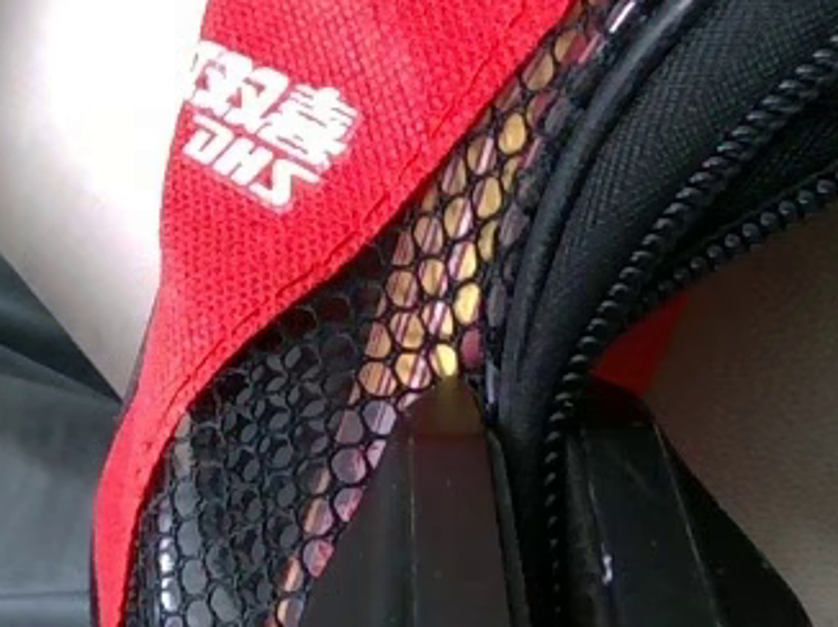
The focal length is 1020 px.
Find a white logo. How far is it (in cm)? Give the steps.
Position in the image: (271, 134)
Endpoints: (237, 186), (280, 73)
Size in pixels = sqrt((280 - 237)**2 + (186 - 73)**2) = 121 px
Actual size ~ 1.5 cm
Distance = focal length * actual size / size in pixels = 1020 * 1.5 / 121 = 12.6 cm
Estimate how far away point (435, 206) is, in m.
0.103
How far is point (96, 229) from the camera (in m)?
0.310
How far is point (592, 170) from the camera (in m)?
0.078
